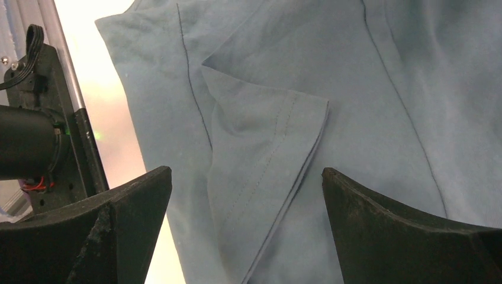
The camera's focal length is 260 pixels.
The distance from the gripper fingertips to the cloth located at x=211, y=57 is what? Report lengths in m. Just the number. 0.098
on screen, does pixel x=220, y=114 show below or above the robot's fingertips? above
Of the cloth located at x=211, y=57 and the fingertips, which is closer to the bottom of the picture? the fingertips
